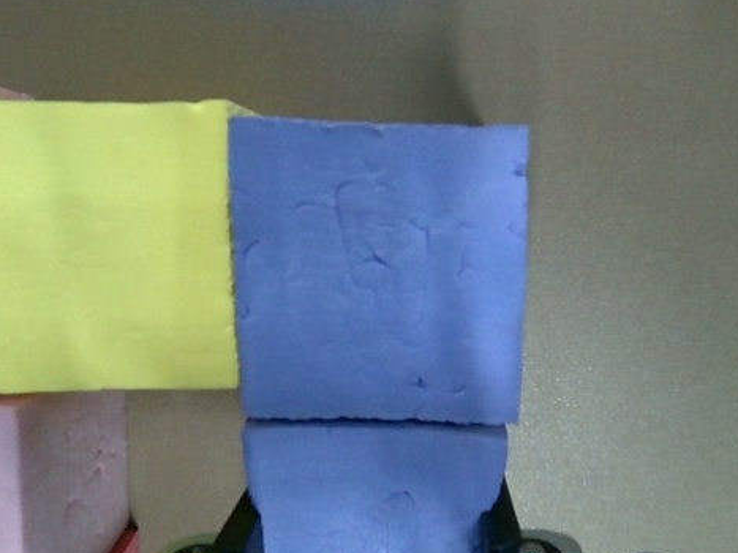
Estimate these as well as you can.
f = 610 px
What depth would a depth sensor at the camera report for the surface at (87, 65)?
7.1 inches

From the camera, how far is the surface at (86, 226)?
4.9 inches

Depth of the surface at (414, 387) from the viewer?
5.0 inches

